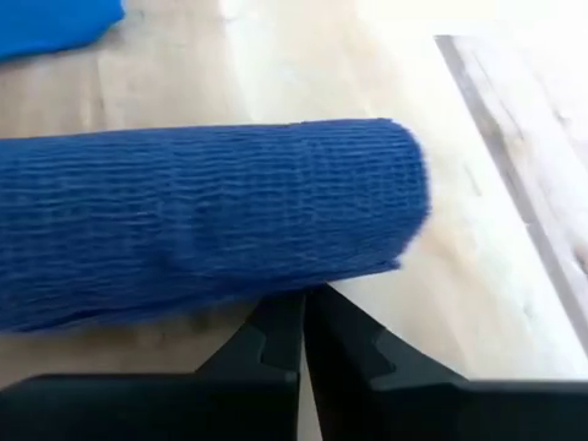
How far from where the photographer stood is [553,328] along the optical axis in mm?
124

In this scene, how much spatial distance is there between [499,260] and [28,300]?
12.5 cm

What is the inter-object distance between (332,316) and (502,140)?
0.105m

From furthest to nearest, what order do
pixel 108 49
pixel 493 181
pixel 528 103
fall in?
1. pixel 528 103
2. pixel 493 181
3. pixel 108 49

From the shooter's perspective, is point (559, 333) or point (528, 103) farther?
point (528, 103)

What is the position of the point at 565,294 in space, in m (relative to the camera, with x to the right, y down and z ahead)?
(0.086, 0.024, 0.131)

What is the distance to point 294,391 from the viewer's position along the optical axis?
0.035m

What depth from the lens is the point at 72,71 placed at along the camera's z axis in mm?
101

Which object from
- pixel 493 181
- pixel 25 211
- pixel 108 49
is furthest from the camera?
pixel 493 181

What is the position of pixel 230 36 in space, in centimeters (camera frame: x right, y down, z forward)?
(-1.9, -5.6, 11.9)

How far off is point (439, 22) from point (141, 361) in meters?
0.156

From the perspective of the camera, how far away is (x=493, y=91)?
0.502 feet

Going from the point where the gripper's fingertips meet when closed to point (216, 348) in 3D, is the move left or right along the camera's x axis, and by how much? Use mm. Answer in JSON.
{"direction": "left", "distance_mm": 21}

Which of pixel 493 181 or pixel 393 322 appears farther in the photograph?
pixel 493 181

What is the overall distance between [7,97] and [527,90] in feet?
0.579

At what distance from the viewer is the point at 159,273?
0.070 m

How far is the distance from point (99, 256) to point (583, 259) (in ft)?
0.492

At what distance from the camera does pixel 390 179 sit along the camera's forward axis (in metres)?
0.079

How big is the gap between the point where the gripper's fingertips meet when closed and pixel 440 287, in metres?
0.039

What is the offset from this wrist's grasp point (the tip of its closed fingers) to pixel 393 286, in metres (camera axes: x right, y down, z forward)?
(0.024, -0.001, 0.000)

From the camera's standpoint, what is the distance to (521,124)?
0.498ft

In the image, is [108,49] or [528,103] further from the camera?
[528,103]

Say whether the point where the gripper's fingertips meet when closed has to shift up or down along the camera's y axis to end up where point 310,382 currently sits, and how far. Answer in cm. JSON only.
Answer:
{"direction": "down", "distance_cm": 2.0}

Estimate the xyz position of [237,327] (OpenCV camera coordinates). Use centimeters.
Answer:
(-1.4, 2.6, 9.6)

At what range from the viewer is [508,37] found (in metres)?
0.168

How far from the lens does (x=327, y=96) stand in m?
0.124

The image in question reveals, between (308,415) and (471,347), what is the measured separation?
0.051 metres
